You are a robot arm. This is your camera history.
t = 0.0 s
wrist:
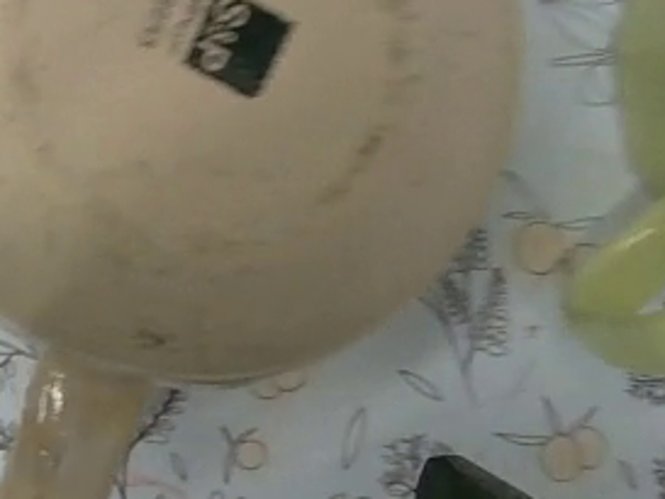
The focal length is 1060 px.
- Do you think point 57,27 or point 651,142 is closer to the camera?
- Comparing point 57,27 with point 651,142, the nearer to the camera is point 57,27.
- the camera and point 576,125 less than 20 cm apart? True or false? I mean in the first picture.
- False
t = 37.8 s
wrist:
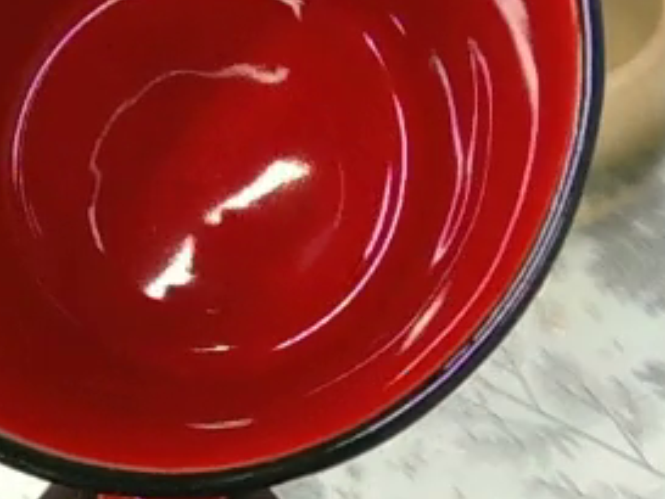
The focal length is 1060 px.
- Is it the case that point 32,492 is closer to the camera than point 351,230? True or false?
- False
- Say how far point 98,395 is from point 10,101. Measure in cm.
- From point 98,395 to point 10,101 it is 4.3 cm.
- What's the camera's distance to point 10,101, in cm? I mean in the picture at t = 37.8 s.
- The estimated depth of point 10,101 from the camera is 14.0 cm.
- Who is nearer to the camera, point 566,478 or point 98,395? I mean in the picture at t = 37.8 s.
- Between point 566,478 and point 98,395, the one more in the foreground is point 98,395.
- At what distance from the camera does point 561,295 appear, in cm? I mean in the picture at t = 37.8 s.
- The distance from the camera to point 561,295 is 44.4 cm.
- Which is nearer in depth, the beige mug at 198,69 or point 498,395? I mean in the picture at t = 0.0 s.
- Of the beige mug at 198,69 and point 498,395, the shallower in depth is the beige mug at 198,69.
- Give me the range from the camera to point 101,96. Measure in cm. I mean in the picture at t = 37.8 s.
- The distance between the lens and point 101,96 is 14.5 cm.
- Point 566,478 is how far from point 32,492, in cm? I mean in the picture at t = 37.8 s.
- As the crow flies, point 32,492 to point 566,478 is 21.5 cm.
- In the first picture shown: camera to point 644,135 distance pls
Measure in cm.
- Point 644,135 appears at a camera distance of 23.2 cm.
